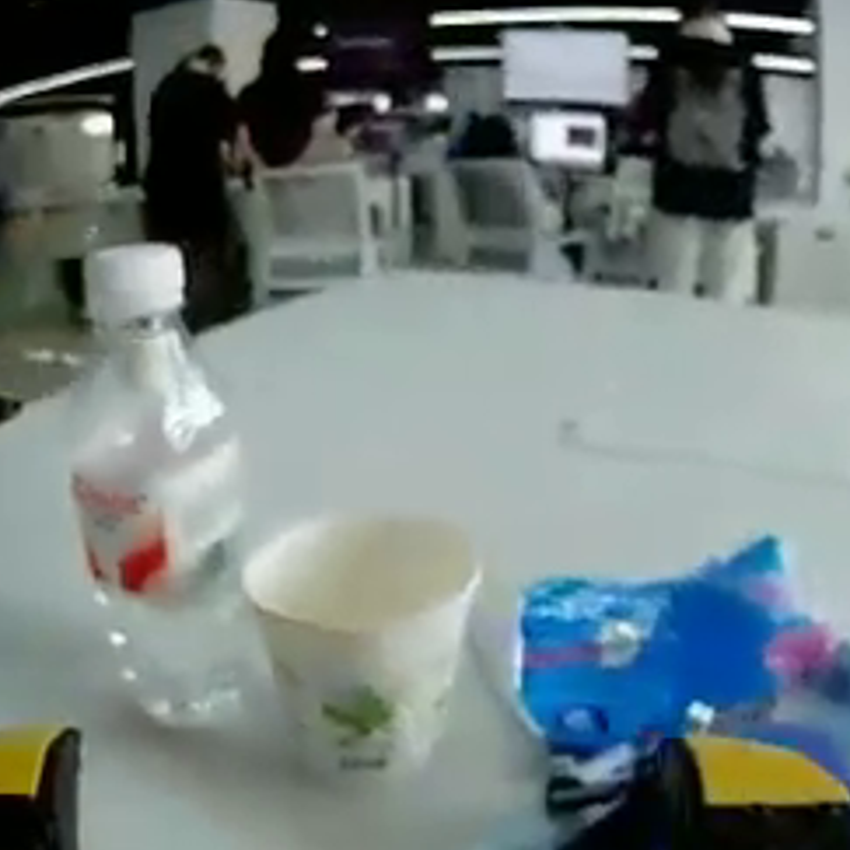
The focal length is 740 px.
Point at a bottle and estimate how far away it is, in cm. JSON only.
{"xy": [155, 438], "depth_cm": 22.7}
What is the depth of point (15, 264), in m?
4.112
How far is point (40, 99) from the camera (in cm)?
452.8
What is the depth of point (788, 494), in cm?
41.7
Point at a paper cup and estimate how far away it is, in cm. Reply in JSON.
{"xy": [358, 596], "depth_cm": 25.9}
